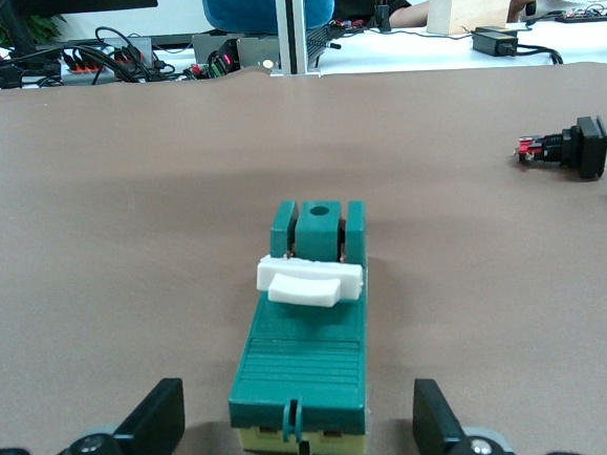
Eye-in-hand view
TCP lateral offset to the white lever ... 0.005 m to the right.
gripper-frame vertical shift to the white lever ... 0.051 m up.
